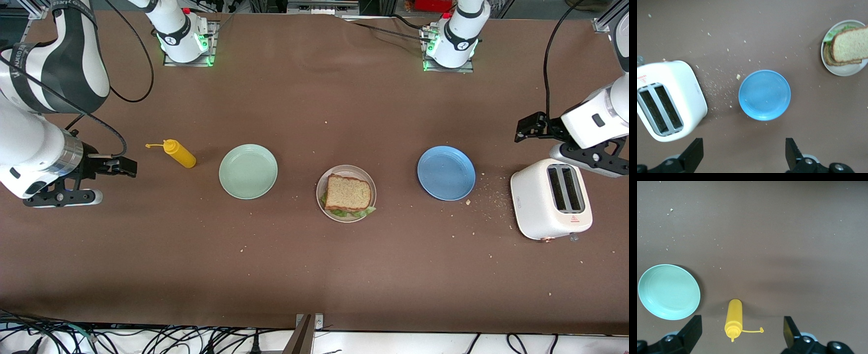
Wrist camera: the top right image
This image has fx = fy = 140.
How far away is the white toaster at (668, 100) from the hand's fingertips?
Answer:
Approximately 319 mm
